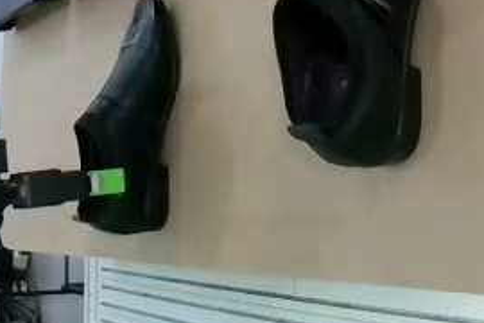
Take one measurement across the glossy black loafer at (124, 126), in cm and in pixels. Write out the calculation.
Physical size ≈ 26.0 cm
Endpoints: (117, 232), (134, 7)
Size in the image = √((134 − 117)² + (232 − 7)²) = 226 px
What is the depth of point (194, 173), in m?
0.69
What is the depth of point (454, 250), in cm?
45.8
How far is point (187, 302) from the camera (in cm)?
93.4
